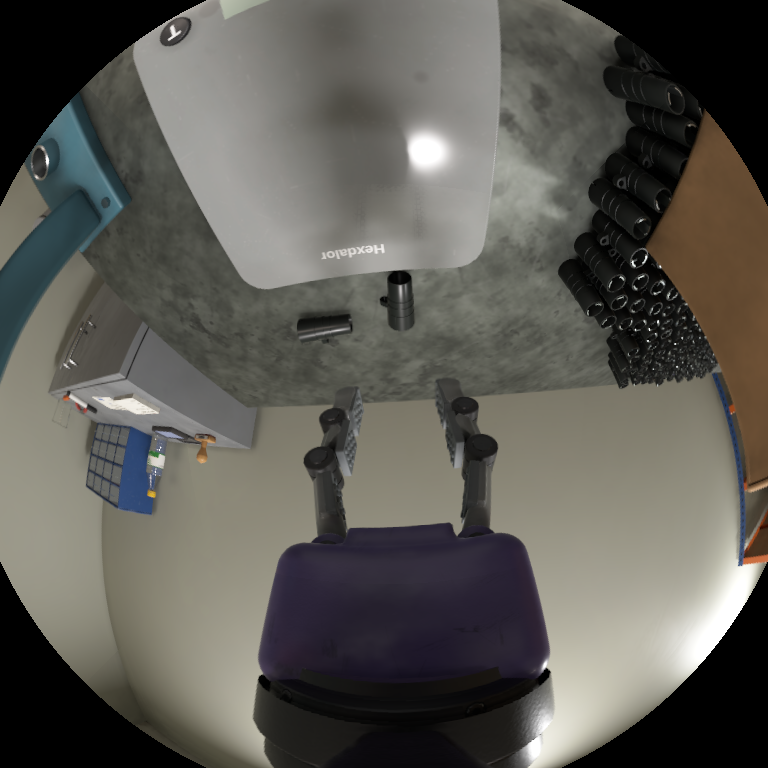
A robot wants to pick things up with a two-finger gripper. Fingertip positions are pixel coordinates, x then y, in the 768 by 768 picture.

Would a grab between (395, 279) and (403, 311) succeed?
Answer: No

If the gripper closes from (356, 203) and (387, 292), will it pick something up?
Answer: No

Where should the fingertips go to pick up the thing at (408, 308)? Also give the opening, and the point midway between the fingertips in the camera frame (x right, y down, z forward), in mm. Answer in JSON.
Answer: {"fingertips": [[366, 299], [426, 295]], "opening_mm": 49, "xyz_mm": [10, -70, 197]}

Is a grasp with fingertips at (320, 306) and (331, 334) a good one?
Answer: Yes

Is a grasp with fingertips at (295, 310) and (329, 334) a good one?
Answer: Yes

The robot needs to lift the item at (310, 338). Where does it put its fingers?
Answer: [[295, 328], [362, 320]]

